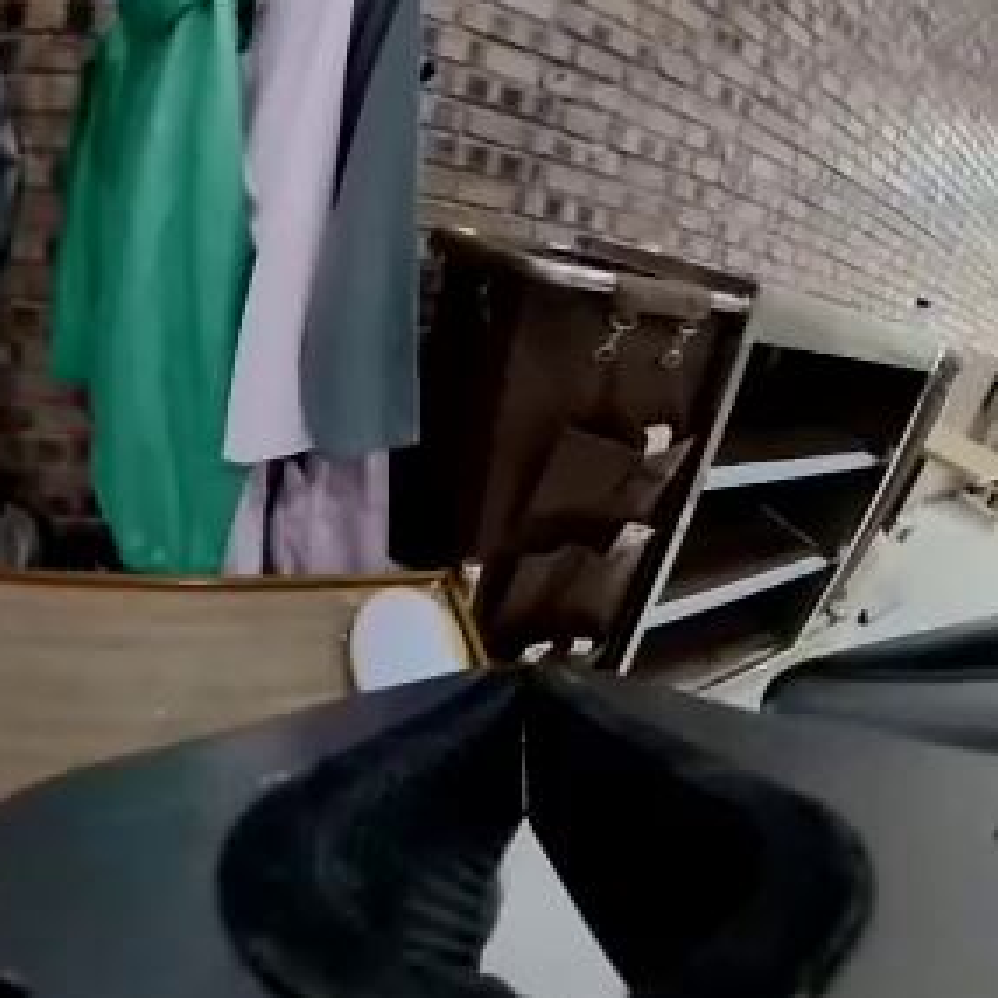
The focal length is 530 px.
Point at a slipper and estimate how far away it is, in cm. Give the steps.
Location: (411, 635)
Edges: (353, 647), (452, 626)
Apparent size = sqrt((452 - 353)^2 + (647 - 626)^2) = 101 px
True size ≈ 10.4 cm
Distance from the camera = focal length * true size / apparent size = 530 * 10.4 / 101 = 54.6 cm
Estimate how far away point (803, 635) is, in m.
1.328
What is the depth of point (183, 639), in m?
0.459
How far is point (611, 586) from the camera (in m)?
0.772
